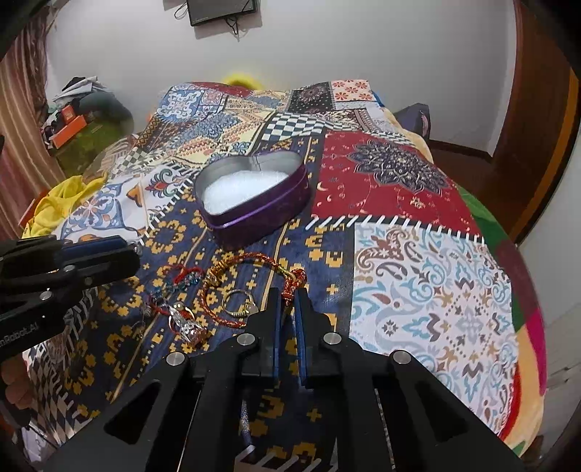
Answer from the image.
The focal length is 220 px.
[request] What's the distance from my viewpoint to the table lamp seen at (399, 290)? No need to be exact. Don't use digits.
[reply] not found
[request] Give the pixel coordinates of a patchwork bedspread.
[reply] (418, 261)
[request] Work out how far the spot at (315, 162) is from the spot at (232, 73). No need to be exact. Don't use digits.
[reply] one hundred thirty-four centimetres
